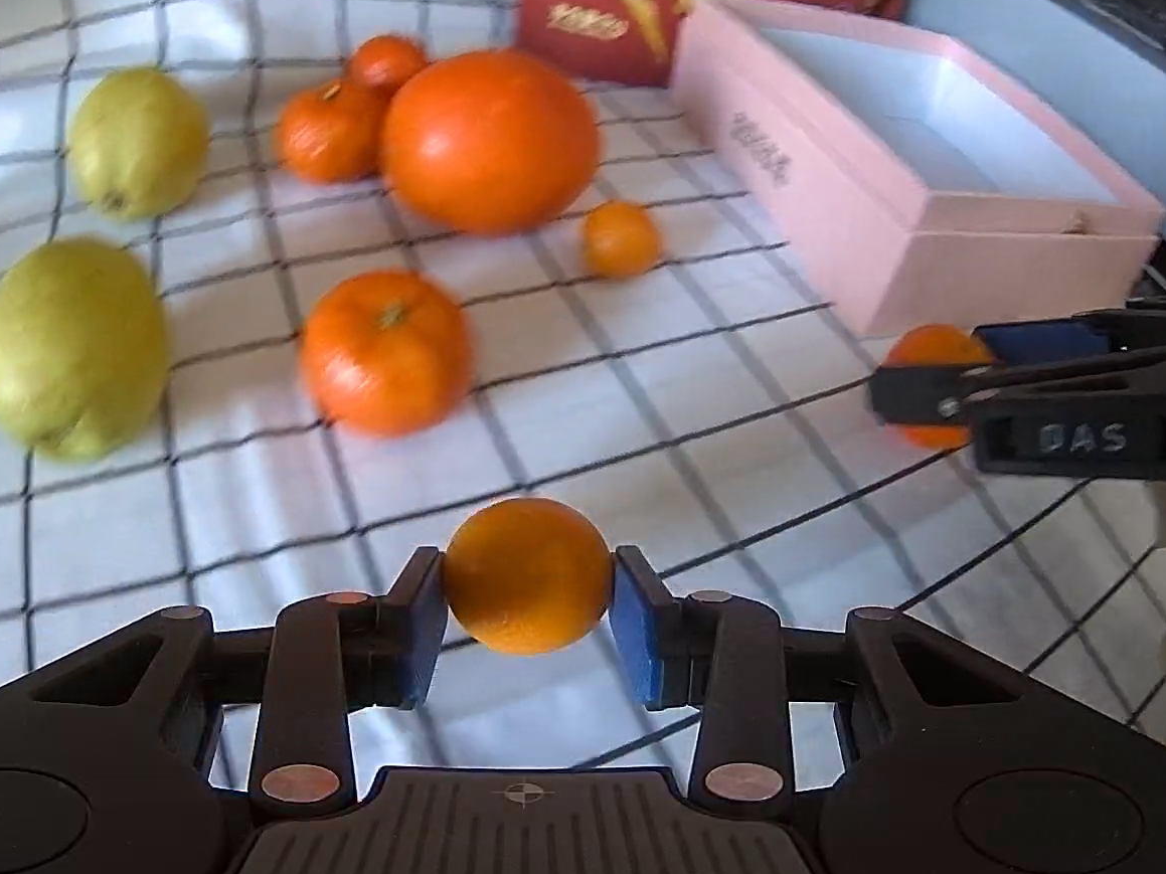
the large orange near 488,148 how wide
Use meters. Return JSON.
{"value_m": 0.077}
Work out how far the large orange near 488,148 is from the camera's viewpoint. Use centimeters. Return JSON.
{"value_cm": 24.0}
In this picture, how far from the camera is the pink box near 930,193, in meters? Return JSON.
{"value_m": 0.218}
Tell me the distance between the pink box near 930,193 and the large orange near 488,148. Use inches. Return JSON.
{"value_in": 5.8}
